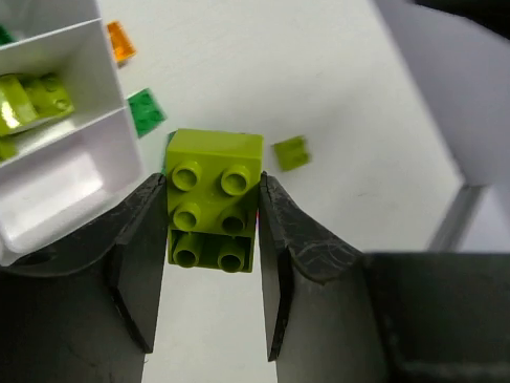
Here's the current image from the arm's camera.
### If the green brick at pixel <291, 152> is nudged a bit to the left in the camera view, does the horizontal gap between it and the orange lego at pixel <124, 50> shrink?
Yes

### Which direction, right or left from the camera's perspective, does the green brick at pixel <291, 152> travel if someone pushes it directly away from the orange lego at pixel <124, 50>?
Right

